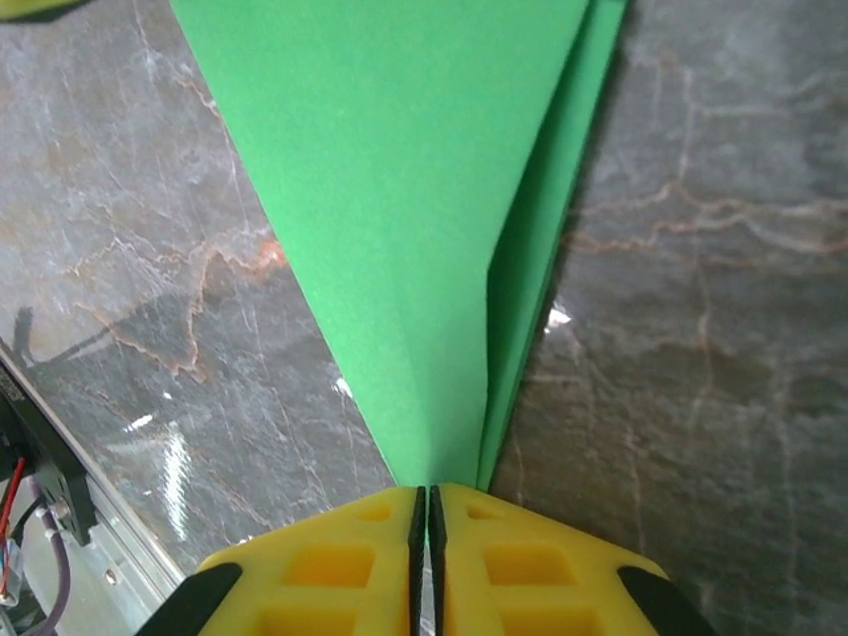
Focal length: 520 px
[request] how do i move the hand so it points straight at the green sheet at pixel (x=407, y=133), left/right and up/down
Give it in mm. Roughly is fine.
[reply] left: 3 millimetres, up: 64 millimetres
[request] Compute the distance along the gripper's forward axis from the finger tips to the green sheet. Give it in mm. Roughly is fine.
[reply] 7 millimetres
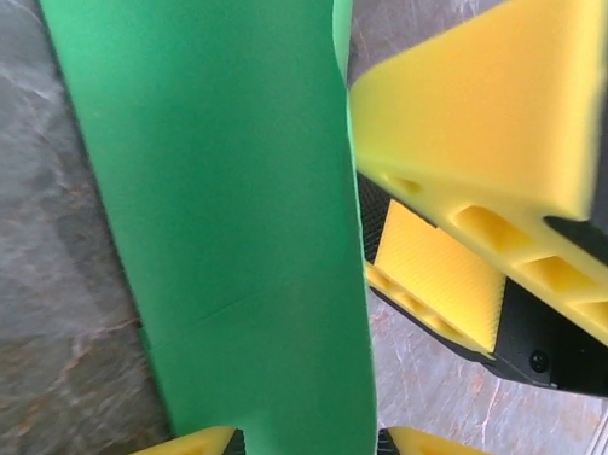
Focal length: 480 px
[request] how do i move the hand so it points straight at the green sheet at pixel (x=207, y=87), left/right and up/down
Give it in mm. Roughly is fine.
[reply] left: 19 millimetres, up: 65 millimetres
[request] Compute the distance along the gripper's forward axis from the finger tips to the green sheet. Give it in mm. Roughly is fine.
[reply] 22 millimetres
